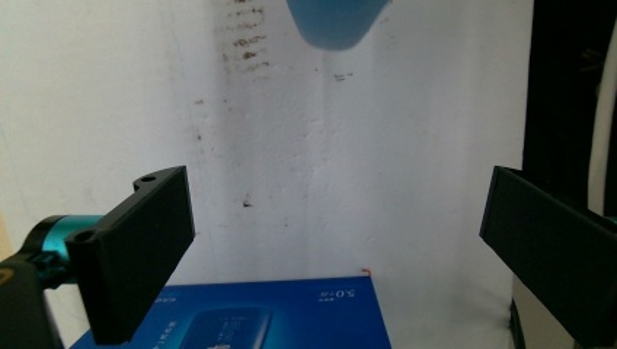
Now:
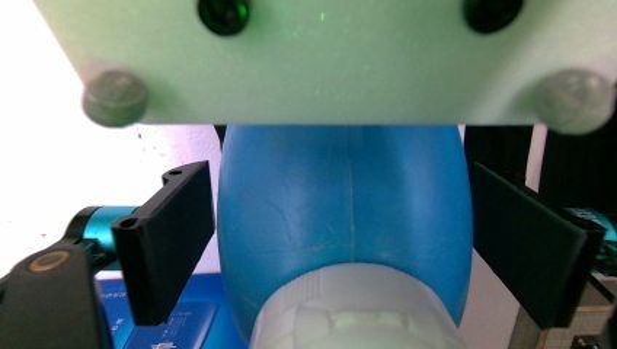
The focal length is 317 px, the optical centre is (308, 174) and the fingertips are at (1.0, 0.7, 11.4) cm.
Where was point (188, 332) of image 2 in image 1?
[244, 336]
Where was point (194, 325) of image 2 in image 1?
[249, 329]
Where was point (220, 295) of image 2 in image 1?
[272, 302]
